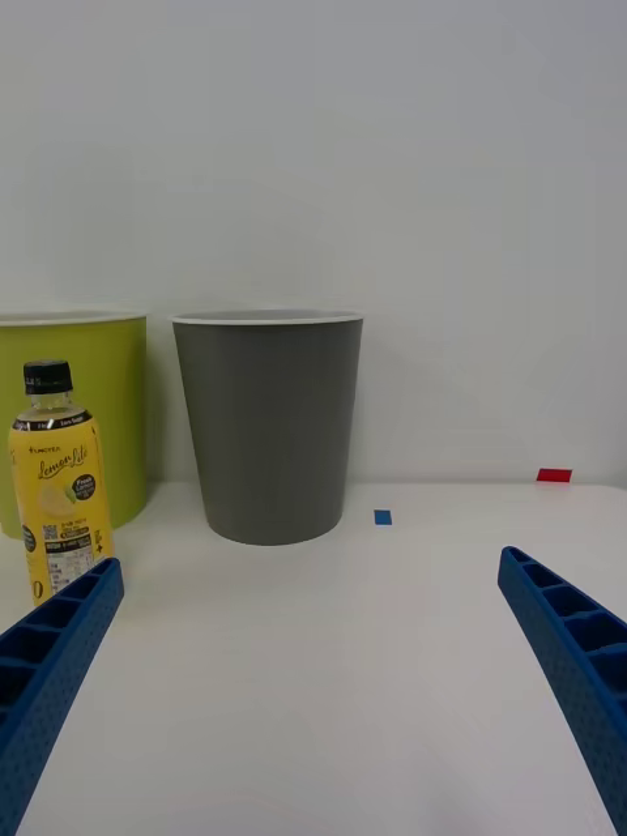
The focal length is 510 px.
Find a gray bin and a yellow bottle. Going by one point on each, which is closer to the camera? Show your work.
Gray bin: at (269, 433), depth ≈ 48.9 cm
Yellow bottle: at (58, 503), depth ≈ 36.9 cm
Compare the depths: 36.9 < 48.9
Closer to the camera: yellow bottle
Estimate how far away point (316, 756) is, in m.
0.294
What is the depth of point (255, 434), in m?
0.489
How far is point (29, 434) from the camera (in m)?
0.355
